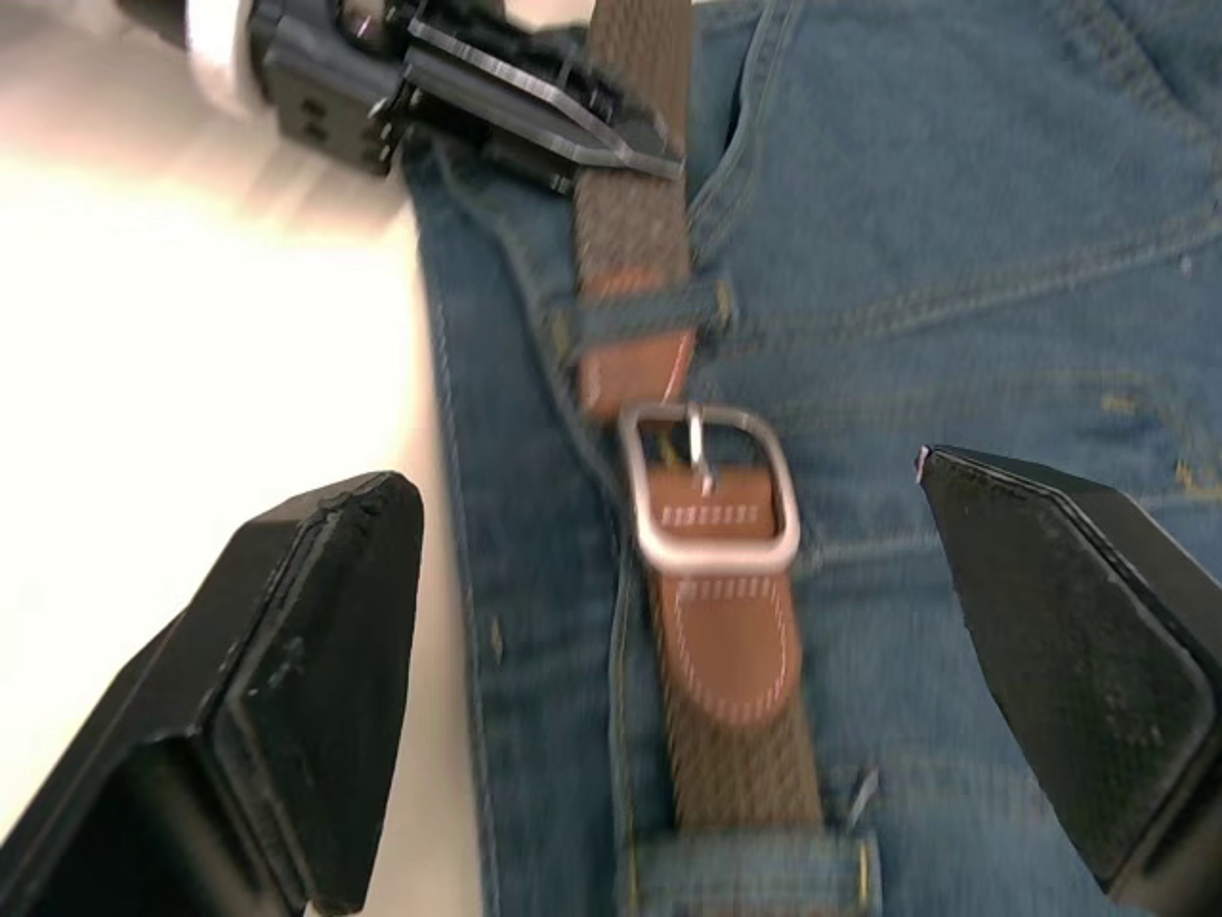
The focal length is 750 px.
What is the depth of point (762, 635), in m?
0.140
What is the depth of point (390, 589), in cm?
8.5
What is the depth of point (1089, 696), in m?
0.069
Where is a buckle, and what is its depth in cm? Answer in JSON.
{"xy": [673, 554], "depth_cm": 14.2}
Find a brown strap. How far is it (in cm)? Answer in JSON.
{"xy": [728, 629], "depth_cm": 13.9}
